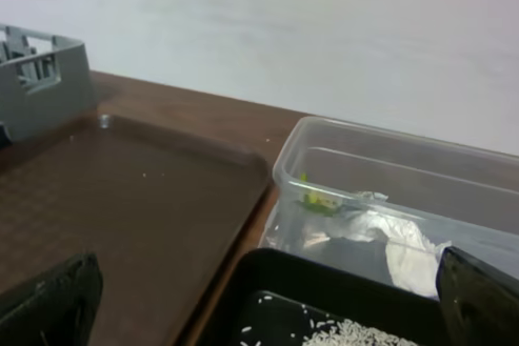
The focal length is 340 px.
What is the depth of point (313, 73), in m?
0.582
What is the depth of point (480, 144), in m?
0.559
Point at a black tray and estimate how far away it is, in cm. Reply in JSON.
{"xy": [276, 277], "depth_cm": 27.8}
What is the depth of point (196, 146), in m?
0.471
